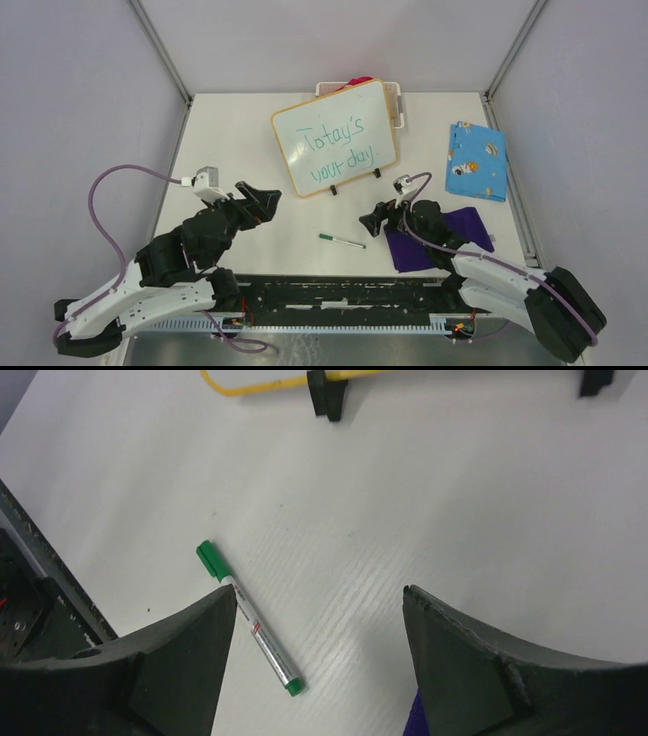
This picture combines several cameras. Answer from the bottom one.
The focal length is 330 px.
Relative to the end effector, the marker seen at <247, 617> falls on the left.
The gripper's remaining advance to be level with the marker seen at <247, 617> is 1.4 inches.
